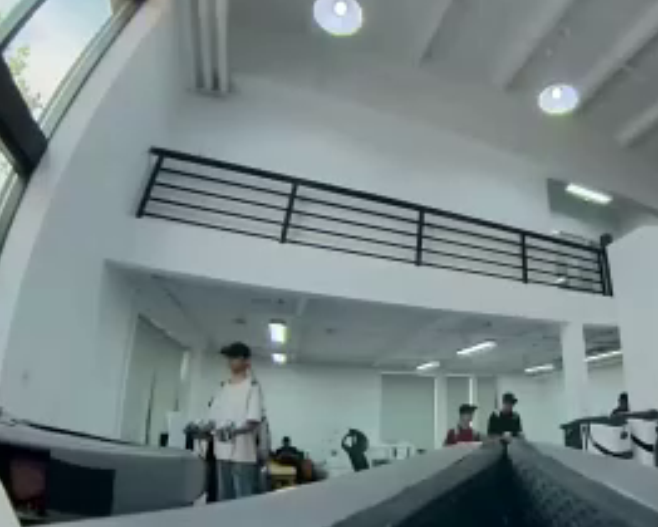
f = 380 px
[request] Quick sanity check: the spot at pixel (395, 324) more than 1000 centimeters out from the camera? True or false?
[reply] false
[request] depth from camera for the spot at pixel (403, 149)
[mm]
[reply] roughly 4835 millimeters
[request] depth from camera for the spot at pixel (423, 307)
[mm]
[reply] roughly 3983 millimeters
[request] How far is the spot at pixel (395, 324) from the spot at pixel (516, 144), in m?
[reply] roughly 3.272 meters
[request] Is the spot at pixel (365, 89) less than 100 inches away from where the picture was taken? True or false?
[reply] false
